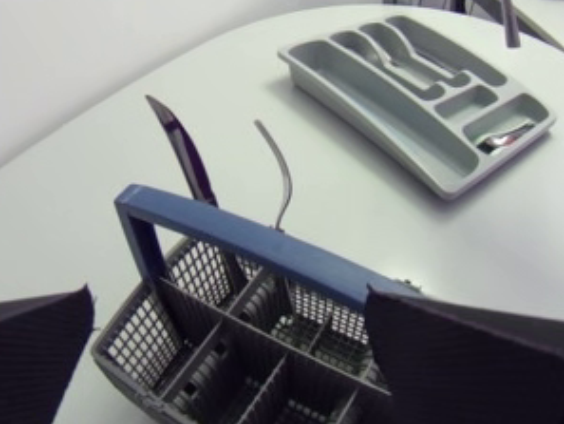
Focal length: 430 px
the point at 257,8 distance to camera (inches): 35.3
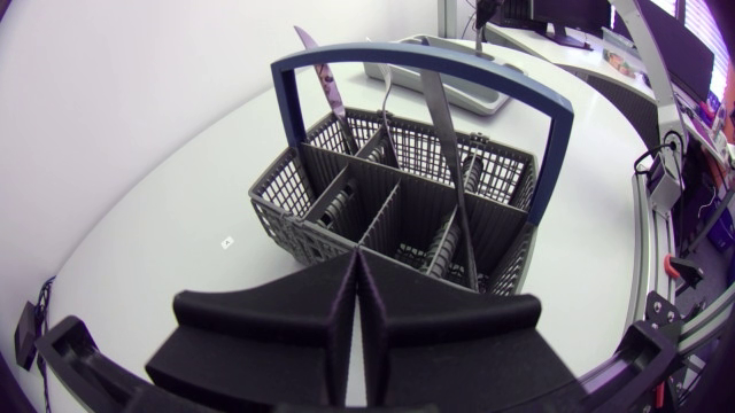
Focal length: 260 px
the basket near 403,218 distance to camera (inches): 9.3
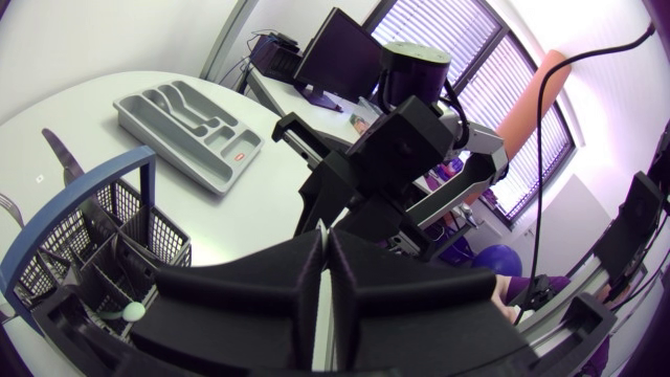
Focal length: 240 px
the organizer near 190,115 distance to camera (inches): 22.9
